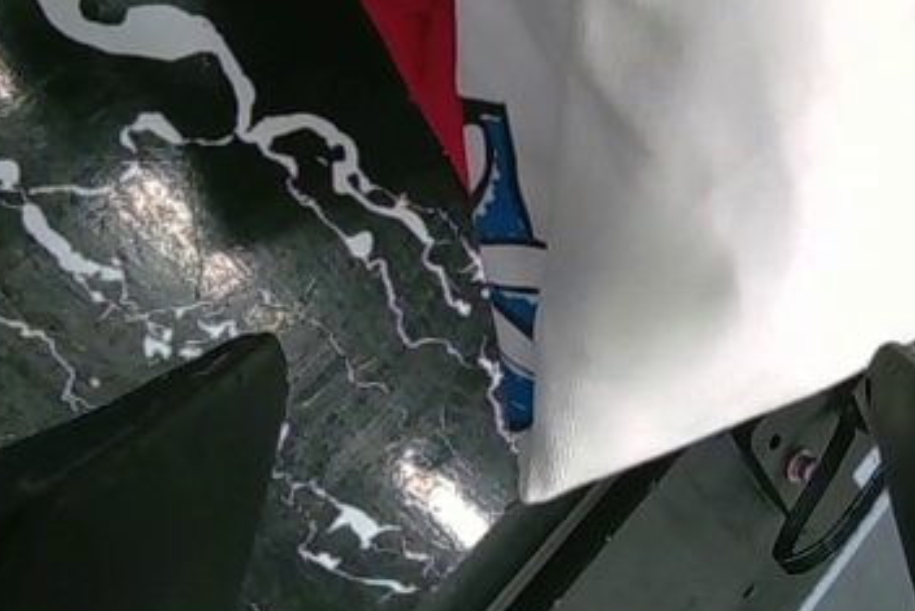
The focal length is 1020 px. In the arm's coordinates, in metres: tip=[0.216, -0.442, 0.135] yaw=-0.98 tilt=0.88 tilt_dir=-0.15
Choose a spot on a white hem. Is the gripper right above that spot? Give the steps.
White hem: pixel (723, 417)
Spot straight below the gripper: (257, 215)
Offset right in the picture ~ 0.035 m
Offset up in the picture ~ -0.019 m
Picture right, in the arm's axes = (cos(yaw), sin(yaw)) = (cos(-0.98), sin(-0.98)) = (0.557, -0.830)
Picture up, in the arm's axes = (-sin(yaw), cos(yaw)) = (0.830, 0.557)
Move = offset right * picture right + offset up * picture up = 0.035 * (0.557, -0.830) + (-0.019) * (0.830, 0.557) = (0.004, -0.040) m
Goal = tip + move = (0.216, -0.442) + (0.004, -0.040) = (0.220, -0.482) m
Length of the move = sqrt(0.004**2 + (-0.040)**2) = 0.040 m
Lined up (within 0.02 m)? 0.040 >= 0.02, so no
